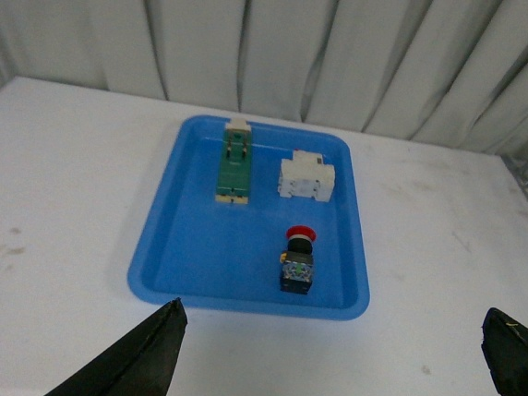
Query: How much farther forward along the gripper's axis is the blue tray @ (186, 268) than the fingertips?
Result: Estimated 0.265m.
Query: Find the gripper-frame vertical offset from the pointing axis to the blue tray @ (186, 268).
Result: You'd move 0.183m down.
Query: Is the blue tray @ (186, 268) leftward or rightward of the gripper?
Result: left
